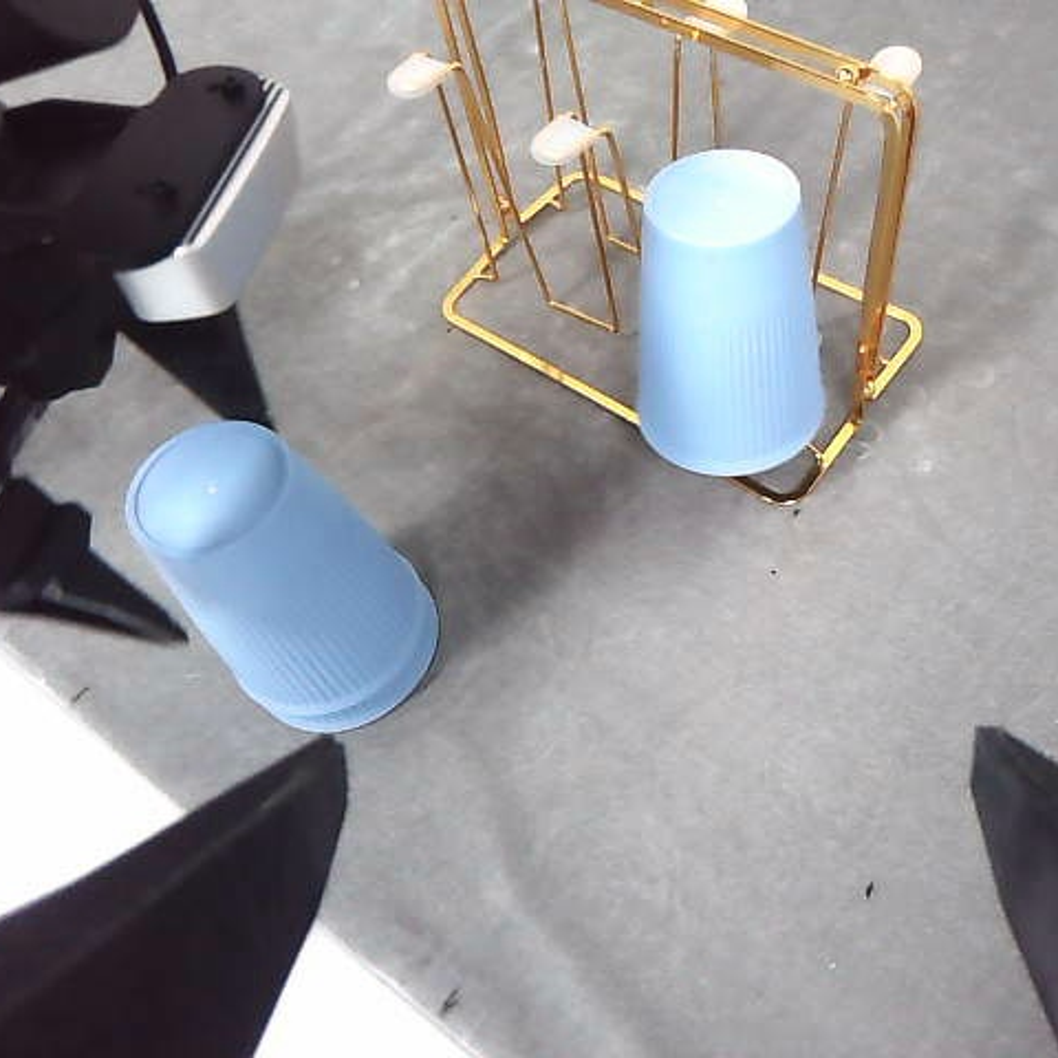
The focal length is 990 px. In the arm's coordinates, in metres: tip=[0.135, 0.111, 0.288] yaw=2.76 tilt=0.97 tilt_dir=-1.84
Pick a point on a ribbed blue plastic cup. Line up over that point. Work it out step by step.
Ribbed blue plastic cup: at (320, 618)
Going straight down, the gripper lands at: (774, 1041)
Gap right in the picture ≈ -0.154 m
Gap up in the picture ≈ 0.129 m
Picture right, in the arm's axes = (cos(yaw), sin(yaw)) = (cos(2.76), sin(2.76)) = (-0.928, 0.372)
Picture up, in the arm's axes = (-sin(yaw), cos(yaw)) = (-0.372, -0.928)
Move = gap right × picture right + gap up × picture up = -0.154 × (-0.928, 0.372) + 0.129 × (-0.372, -0.928) = (0.095, -0.177) m
Target = tip + move = (0.135, 0.111) + (0.095, -0.177) = (0.230, -0.066) m
Distance to move = √(0.095² + (-0.177)²) = 0.201 m
Lined up to begin with (within 0.02 m)? 0.201 ≥ 0.02, so no
